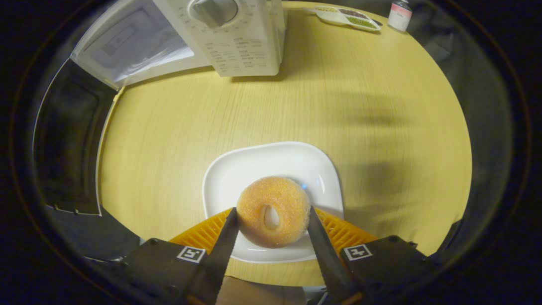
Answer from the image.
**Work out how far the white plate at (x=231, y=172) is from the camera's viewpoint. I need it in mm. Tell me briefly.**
In camera coordinates, the white plate at (x=231, y=172) has a depth of 171 mm.

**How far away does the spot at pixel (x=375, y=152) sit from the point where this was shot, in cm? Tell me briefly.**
The depth of the spot at pixel (x=375, y=152) is 15.3 cm.

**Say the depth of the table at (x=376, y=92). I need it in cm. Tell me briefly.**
The z-distance from the camera to the table at (x=376, y=92) is 16.6 cm.

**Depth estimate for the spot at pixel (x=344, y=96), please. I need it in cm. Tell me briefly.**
The spot at pixel (x=344, y=96) is at a depth of 17.2 cm.

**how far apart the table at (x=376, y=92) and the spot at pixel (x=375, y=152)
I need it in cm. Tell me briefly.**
From the table at (x=376, y=92) to the spot at pixel (x=375, y=152) it is 9.6 cm.

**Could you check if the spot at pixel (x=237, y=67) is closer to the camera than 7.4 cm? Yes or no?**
No.

